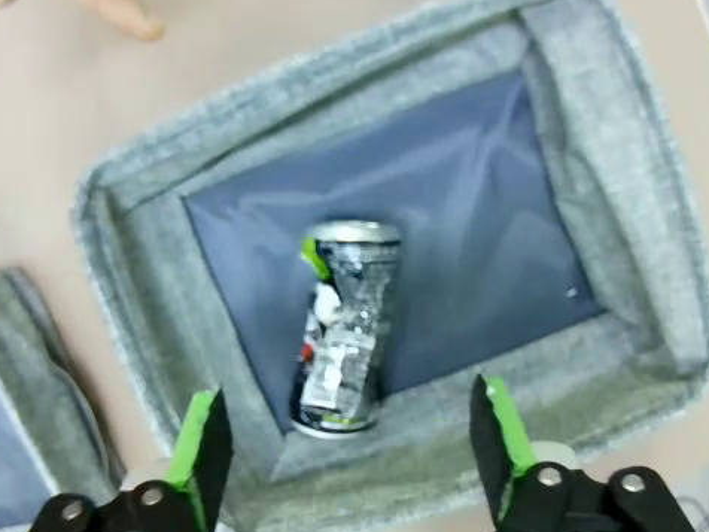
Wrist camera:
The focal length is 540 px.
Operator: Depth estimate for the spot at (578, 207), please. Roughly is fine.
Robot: Roughly 29 centimetres.
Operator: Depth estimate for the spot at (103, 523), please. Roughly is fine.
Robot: Roughly 9 centimetres.
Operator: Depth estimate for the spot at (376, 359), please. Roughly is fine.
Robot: Roughly 28 centimetres.
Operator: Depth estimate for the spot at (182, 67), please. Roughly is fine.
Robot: Roughly 30 centimetres.
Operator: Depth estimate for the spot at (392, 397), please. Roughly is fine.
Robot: Roughly 32 centimetres.
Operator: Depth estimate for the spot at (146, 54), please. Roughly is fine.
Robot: Roughly 30 centimetres.
